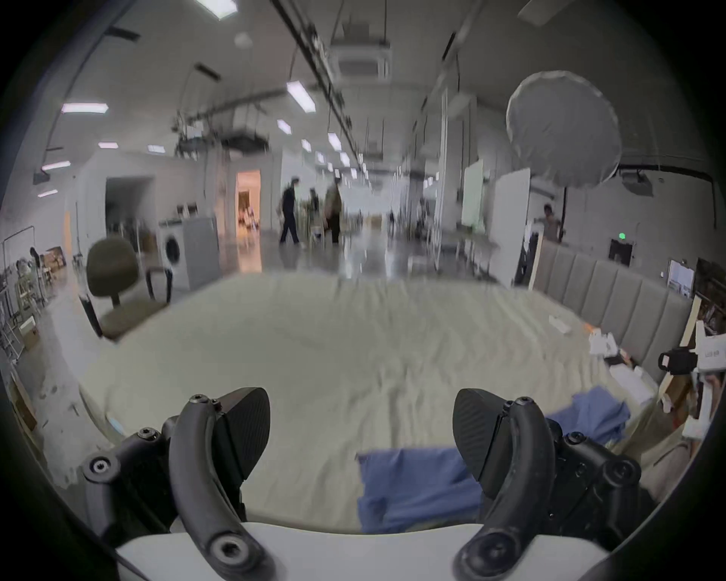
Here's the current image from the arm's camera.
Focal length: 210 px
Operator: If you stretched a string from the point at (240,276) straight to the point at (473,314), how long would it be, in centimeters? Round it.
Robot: 123 centimeters
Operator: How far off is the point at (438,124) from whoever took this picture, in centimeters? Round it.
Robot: 557 centimeters
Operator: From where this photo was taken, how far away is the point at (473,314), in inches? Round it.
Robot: 32 inches
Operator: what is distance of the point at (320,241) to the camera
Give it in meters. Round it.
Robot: 5.20 meters
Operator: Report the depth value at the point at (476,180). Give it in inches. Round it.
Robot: 141 inches
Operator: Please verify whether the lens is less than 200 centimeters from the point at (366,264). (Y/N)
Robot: N
